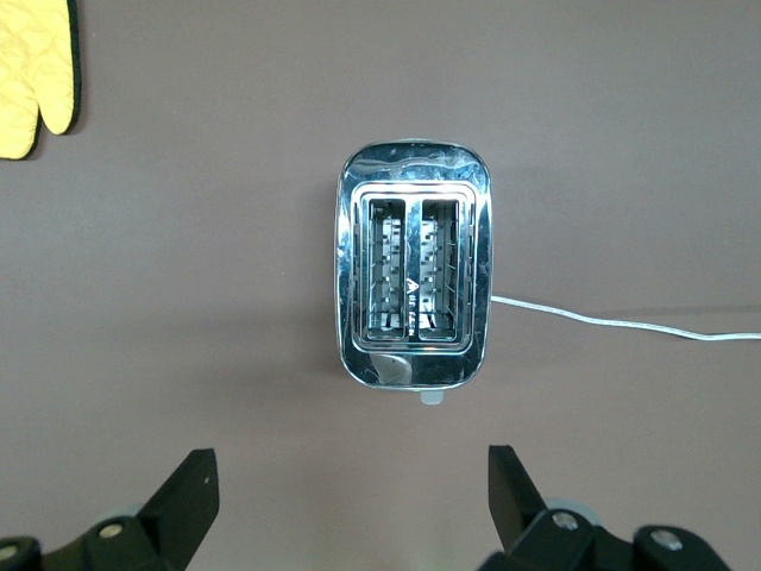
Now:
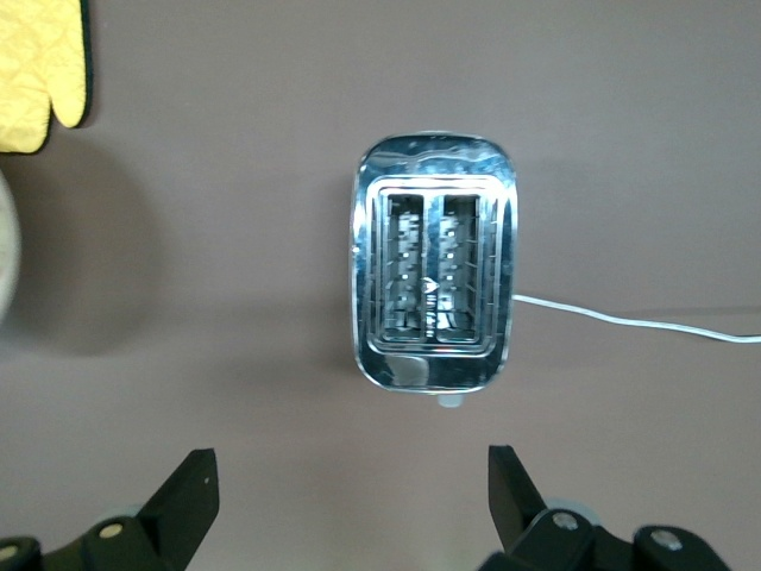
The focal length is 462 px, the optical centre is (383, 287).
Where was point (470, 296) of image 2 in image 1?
[450, 297]
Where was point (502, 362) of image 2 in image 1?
[481, 359]
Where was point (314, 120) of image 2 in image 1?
[299, 128]
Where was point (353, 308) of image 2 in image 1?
[337, 309]
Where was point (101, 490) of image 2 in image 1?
[88, 494]
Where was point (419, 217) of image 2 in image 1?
[400, 221]
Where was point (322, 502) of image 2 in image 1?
[309, 502]
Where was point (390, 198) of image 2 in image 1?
[372, 202]
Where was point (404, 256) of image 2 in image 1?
[387, 259]
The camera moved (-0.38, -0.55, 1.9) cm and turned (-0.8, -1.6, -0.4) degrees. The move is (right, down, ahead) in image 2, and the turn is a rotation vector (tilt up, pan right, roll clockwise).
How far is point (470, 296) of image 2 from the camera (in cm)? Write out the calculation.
Same point in image 1: (450, 297)
Lens distortion: small
Corrected for the turn = (450, 297) rotated by (0.8, 1.6, 0.4) degrees = (463, 291)
Parallax in x = 463 - 470 = -7 px, too small to triangulate
Depth: about 45.3 cm
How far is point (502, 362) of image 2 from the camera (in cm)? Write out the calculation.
Same point in image 1: (481, 359)
Lens distortion: small
Corrected for the turn = (481, 359) rotated by (0.8, 1.6, 0.4) degrees = (494, 354)
Parallax in x = 494 - 502 = -8 px, too small to triangulate
Depth: about 45.5 cm
